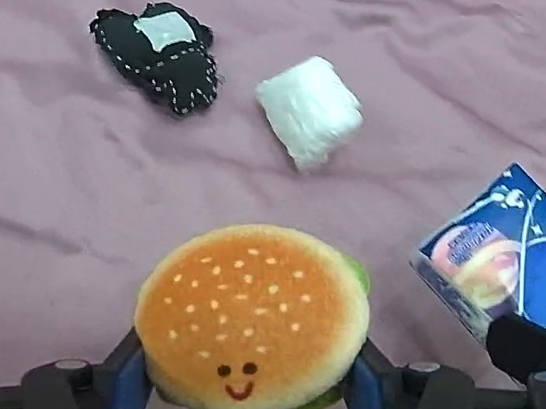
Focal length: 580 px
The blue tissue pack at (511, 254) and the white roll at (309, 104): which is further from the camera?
the white roll

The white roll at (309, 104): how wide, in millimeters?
40 millimeters

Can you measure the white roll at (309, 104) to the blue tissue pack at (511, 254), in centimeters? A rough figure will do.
12 centimeters

